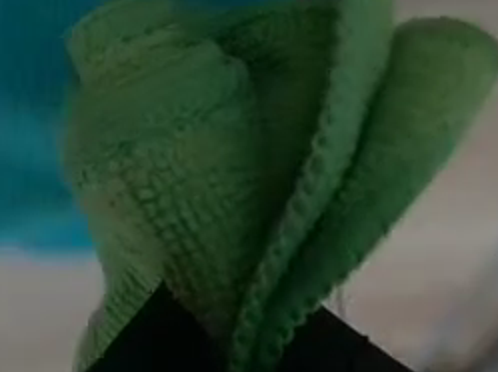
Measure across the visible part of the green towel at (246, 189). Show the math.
Physical span ≈ 4.8 cm
Edges: (71, 97), (366, 253)
Span in pixels = √((366 − 71)² + (253 − 97)²) = 334 px
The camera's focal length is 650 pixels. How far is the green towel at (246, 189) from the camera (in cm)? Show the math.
Depth = focal length × physical span / span in pixels = 650 × 4.8 / 334 = 9.3 cm
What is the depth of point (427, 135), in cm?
8.9
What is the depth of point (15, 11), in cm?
13.8
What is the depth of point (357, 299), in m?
0.261
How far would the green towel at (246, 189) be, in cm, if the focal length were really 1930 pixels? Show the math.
Depth = focal length × physical span / span in pixels = 1930 × 4.8 / 334 = 27.7 cm
